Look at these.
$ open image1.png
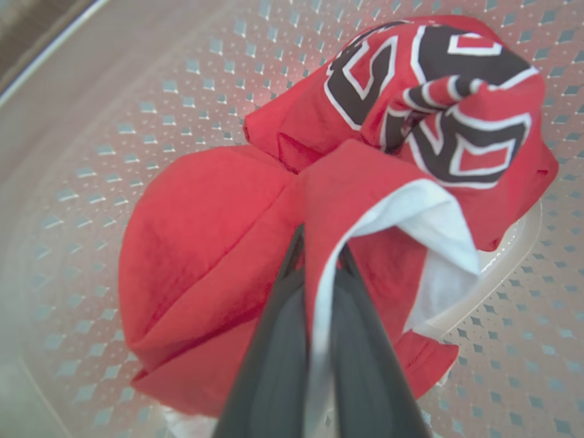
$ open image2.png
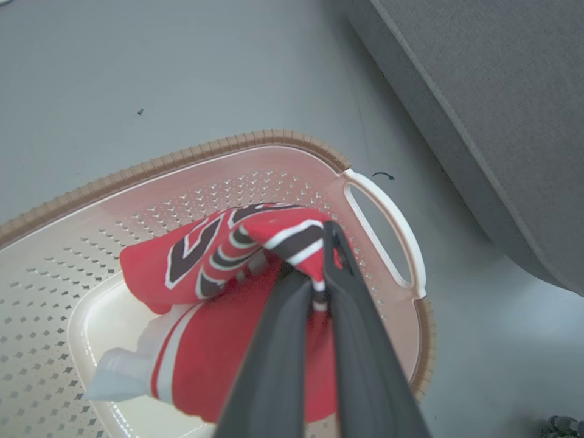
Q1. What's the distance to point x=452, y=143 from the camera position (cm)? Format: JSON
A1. {"answer_cm": 33.4}

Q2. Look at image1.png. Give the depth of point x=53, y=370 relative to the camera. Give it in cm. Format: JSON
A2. {"answer_cm": 12.8}

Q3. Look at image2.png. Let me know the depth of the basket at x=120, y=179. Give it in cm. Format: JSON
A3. {"answer_cm": 20.5}

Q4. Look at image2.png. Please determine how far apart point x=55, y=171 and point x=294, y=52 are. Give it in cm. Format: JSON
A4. {"answer_cm": 33.3}

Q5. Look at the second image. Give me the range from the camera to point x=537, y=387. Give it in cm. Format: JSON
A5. {"answer_cm": 39.1}

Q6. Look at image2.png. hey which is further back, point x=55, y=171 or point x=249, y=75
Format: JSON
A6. {"answer": "point x=249, y=75"}

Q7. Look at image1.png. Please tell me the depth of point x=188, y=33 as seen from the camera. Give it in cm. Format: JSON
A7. {"answer_cm": 11.9}

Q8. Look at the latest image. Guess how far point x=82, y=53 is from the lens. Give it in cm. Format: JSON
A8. {"answer_cm": 36.8}

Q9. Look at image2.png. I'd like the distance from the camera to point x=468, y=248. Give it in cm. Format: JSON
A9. {"answer_cm": 41.4}

